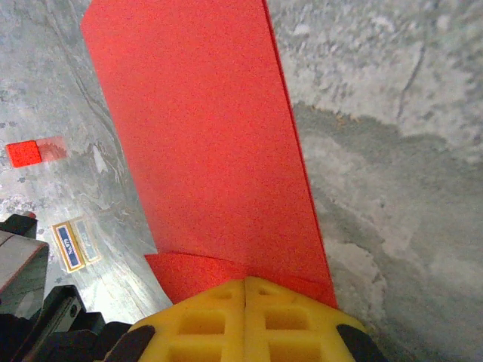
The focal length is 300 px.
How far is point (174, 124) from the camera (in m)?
0.100
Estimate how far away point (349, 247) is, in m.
0.062
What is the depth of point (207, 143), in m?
0.089
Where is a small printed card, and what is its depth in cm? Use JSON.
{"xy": [72, 243], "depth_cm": 35.0}
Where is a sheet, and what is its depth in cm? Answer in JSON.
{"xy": [212, 136], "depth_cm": 8.6}
